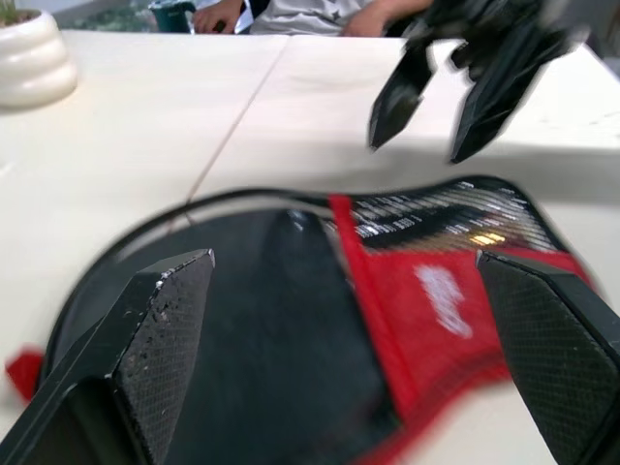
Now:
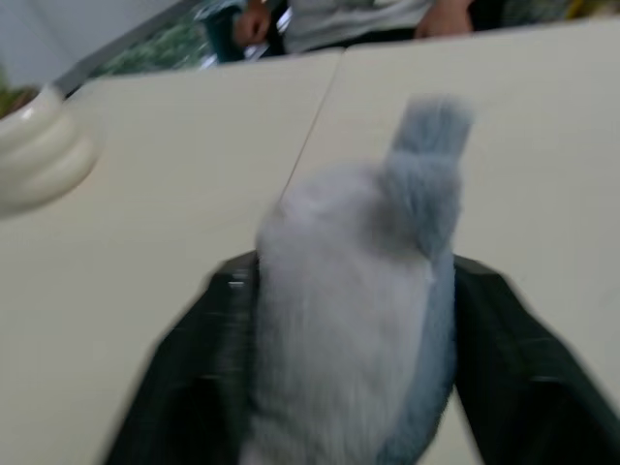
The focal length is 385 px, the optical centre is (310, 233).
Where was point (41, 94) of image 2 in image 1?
[40, 17]
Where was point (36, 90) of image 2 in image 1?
[35, 13]
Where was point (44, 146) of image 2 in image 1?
[38, 58]
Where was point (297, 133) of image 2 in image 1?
[253, 81]
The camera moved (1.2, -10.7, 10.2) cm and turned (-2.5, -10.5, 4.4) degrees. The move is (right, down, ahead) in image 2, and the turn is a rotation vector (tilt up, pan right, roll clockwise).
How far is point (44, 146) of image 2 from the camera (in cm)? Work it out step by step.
Same point in image 1: (38, 58)
Lens distortion: small
With the camera's turn undone = (38, 58) rotated by (2.5, 10.5, -4.4) degrees = (117, 74)
Parallax in x = 117 − 44 = 73 px
Pixels from centre = 117 − 310 = -193 px
Depth = (focal length × move right − pixels from centre × move ahead) ÷ parallax = (385 × 1.2 − (-193) × 10.2) ÷ 73 = (462 − (-1968.6)) ÷ 73 = 2430.6 ÷ 73 = 33.3 cm
